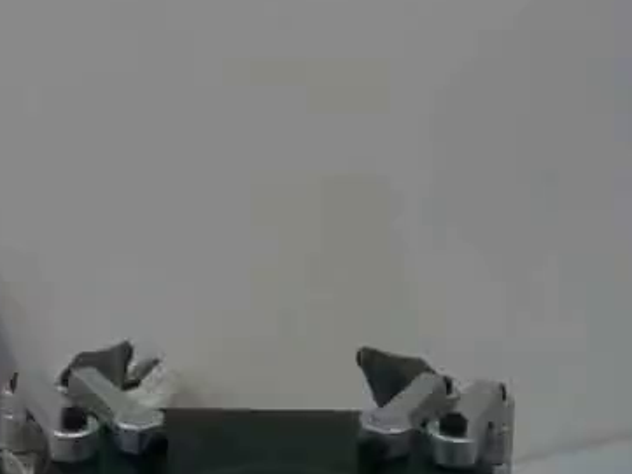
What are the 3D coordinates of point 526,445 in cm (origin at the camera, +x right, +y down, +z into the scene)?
(23.1, 23.4, 70.7)

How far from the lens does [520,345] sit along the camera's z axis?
2.284ft

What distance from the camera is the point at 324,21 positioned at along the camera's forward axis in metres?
0.666

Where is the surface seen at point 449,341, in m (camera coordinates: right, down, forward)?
(0.148, 0.120, 0.703)

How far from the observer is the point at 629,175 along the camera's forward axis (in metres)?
0.660

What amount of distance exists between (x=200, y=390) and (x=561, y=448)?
420mm

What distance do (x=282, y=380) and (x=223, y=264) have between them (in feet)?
0.529

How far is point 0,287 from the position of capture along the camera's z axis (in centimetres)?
75.1

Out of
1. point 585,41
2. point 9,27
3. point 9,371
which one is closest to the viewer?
point 585,41

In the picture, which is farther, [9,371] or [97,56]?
[9,371]

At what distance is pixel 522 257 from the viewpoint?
0.683 m

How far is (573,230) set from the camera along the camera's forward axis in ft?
2.211

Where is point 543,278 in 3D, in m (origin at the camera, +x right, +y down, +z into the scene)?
(0.244, 0.045, 0.684)

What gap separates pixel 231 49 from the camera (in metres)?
0.680

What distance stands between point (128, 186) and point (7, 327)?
0.276m

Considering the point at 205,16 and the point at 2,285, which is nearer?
the point at 205,16

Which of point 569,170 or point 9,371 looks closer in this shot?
point 569,170

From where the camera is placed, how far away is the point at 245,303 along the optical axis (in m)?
0.720

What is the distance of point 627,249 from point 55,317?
0.691 metres

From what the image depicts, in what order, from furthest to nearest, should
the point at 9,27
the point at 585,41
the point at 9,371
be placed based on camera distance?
1. the point at 9,371
2. the point at 9,27
3. the point at 585,41

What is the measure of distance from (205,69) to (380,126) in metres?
0.221

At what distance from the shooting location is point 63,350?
0.753m

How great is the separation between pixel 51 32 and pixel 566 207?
65.2 centimetres
